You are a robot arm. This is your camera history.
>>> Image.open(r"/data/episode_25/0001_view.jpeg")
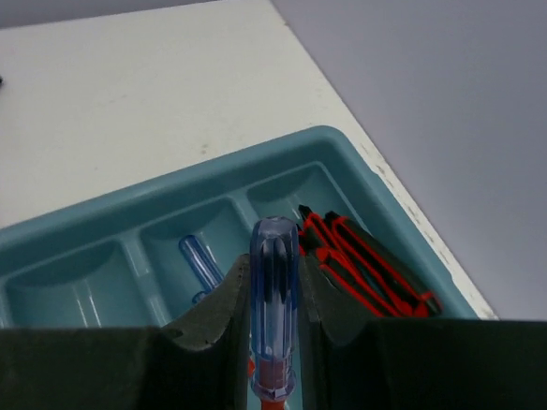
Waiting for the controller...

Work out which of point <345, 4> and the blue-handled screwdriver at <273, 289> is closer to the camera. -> The blue-handled screwdriver at <273, 289>
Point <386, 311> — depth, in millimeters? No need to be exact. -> 368 mm
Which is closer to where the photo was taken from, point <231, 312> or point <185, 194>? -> Point <231, 312>
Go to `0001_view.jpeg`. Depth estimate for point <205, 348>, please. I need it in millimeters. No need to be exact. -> 66 mm
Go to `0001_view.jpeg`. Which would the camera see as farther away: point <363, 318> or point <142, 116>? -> Point <142, 116>
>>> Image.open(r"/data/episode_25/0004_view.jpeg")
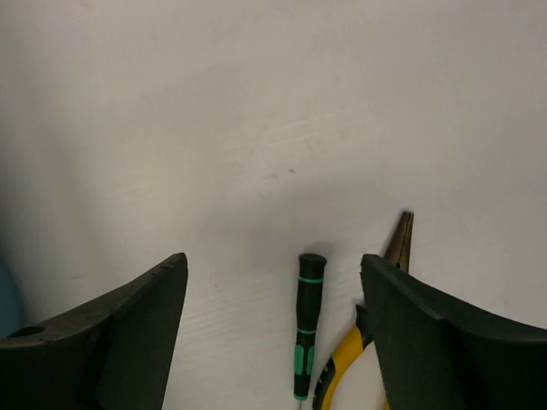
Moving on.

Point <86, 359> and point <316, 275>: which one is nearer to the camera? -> Point <86, 359>
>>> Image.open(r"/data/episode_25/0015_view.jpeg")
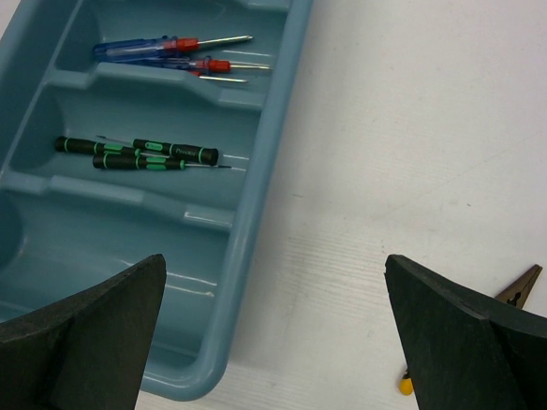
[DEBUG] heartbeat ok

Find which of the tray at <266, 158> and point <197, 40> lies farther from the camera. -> Point <197, 40>
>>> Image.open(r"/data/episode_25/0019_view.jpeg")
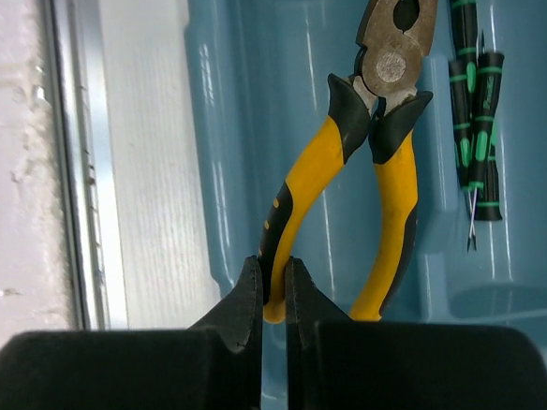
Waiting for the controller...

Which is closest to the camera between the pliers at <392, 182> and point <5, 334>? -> The pliers at <392, 182>
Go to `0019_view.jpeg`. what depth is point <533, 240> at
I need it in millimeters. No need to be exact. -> 273 mm
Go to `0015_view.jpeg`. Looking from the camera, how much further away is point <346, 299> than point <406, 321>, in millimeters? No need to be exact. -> 208 mm
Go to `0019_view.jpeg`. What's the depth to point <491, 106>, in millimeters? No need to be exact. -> 263 mm
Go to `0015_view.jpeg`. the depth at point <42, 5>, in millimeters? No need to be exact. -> 381 mm
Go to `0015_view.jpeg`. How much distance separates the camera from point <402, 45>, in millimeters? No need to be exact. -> 407 mm
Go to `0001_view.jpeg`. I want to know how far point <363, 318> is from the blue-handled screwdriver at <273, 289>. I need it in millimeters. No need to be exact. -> 65 mm
